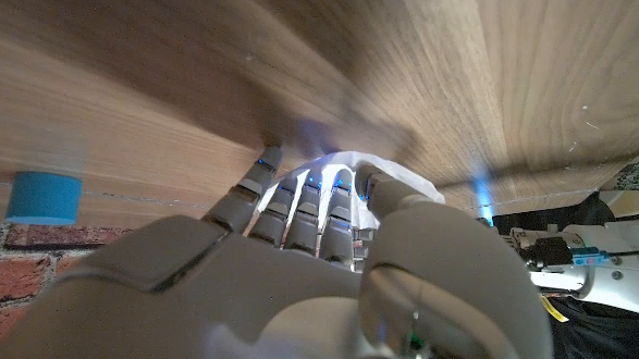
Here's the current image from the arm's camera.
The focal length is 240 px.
Operator: For this image, determine the depth of the cap at (44, 196).
[1] 0.118 meters
[2] 0.212 meters
Robot: 2
Operator: How far apart are point (541, 172) and the cap at (44, 196) in real space, point to point?
[1] 0.516 meters
[2] 0.919 meters
Robot: 1
Operator: Looking at this photo, what's the depth of point (549, 147)?
[1] 0.216 meters
[2] 0.470 meters
Robot: 1
Operator: camera to point (501, 70) distance pls
[1] 0.120 meters
[2] 0.185 meters
[3] 0.078 meters
Robot: 1
Operator: Please compute the straight-line distance between point (101, 10) and point (549, 147).
[1] 0.656 meters
[2] 0.948 meters
[3] 0.454 meters
[4] 0.314 meters
Robot: 4
